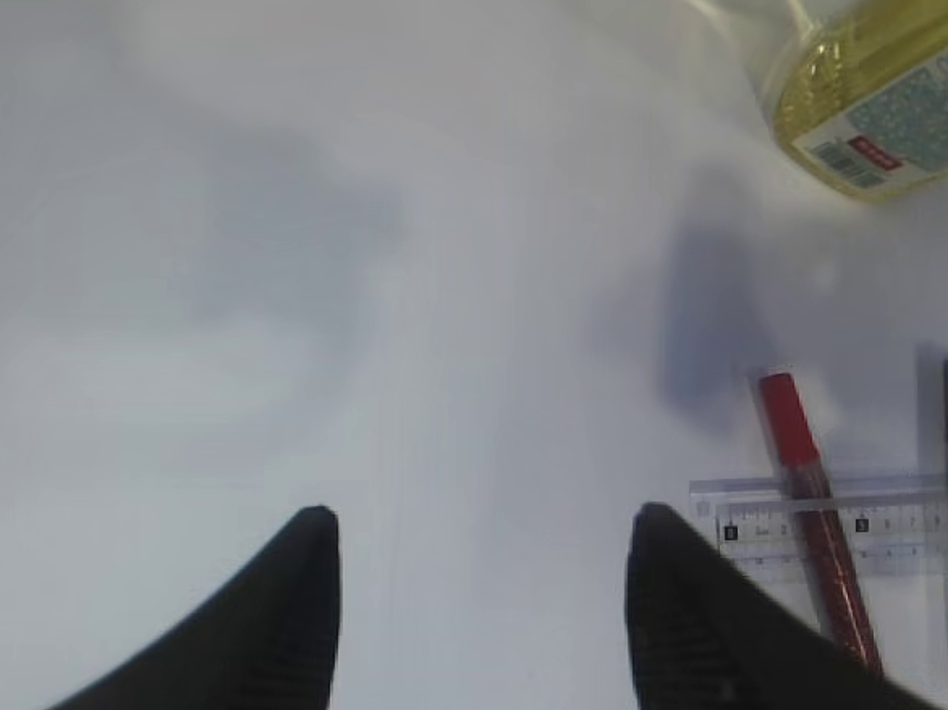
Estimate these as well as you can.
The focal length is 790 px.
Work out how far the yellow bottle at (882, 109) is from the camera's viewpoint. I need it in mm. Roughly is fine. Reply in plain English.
Roughly 250mm.
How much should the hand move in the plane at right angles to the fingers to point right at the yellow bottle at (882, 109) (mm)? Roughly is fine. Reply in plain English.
Shift it 125mm to the right and 53mm up.
